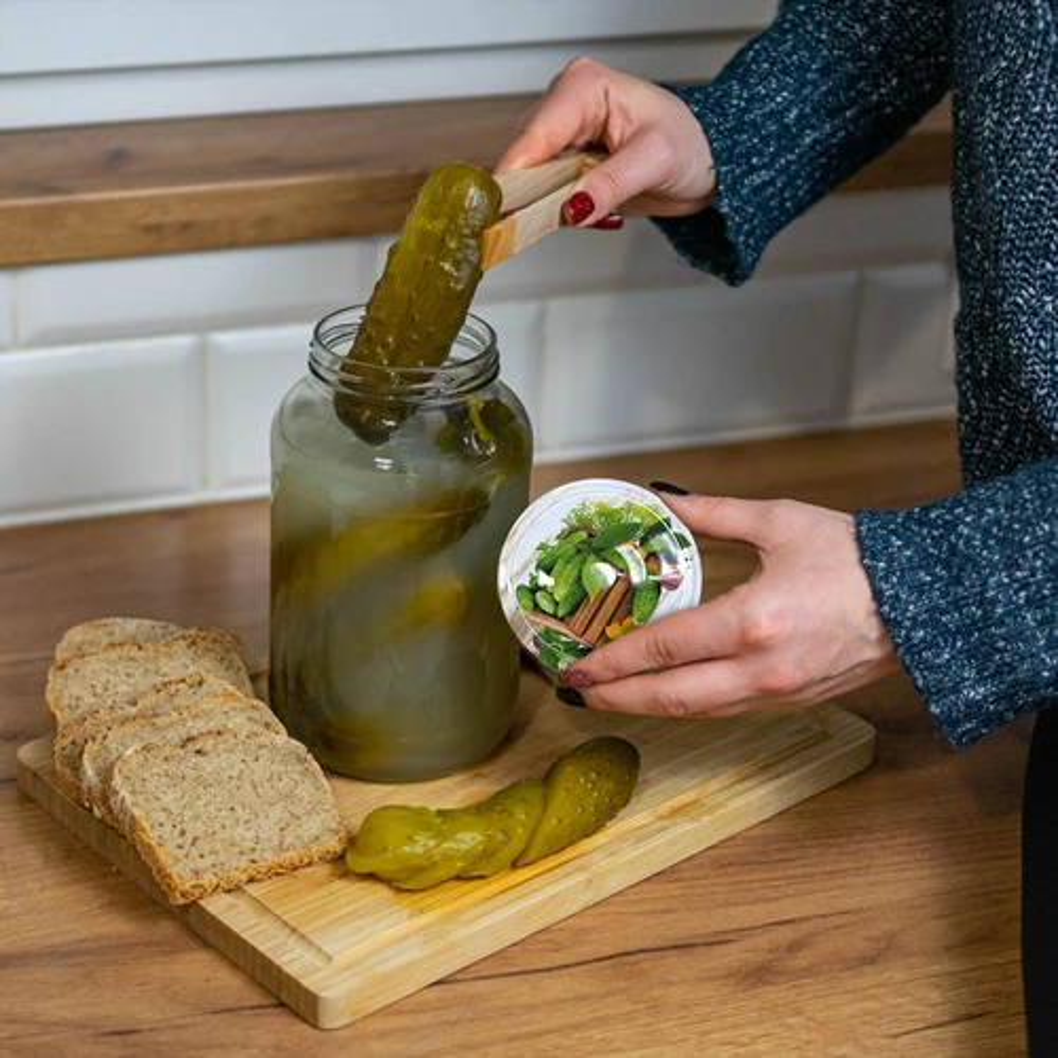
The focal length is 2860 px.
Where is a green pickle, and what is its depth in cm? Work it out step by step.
Position in the image: (500, 822)
Edge pixels: (352, 870), (637, 775)
Span in pixels = √((637 - 352)² + (870 - 775)²) = 300 px
True span ≈ 14.9 cm
Depth = focal length · true span / span in pixels = 2860 · 14.9 / 300 = 142.0 cm
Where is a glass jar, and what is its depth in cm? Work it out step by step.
Position in the image: (396, 557)
Edge pixels: (362, 312), (388, 777)
Span in pixels = √((388 - 362)² + (777 - 312)²) = 466 px
True span ≈ 23.9 cm
Depth = focal length · true span / span in pixels = 2860 · 23.9 / 466 = 146.7 cm
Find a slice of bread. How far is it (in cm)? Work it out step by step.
Position in the image: (225, 811)
Edge pixels: (117, 809), (337, 813)
Span in pixels = √((337 - 117)² + (813 - 809)²) = 220 px
True span ≈ 10.9 cm
Depth = focal length · true span / span in pixels = 2860 · 10.9 / 220 = 141.7 cm
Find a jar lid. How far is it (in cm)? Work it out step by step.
Position in the image: (593, 568)
Edge pixels: (504, 612), (684, 525)
Span in pixels = √((684 - 504)² + (612 - 525)²) = 200 px
True span ≈ 9.8 cm
Depth = focal length · true span / span in pixels = 2860 · 9.8 / 200 = 140.1 cm
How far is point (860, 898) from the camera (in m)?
1.47
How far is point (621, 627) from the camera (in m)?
1.40
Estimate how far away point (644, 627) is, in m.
1.39
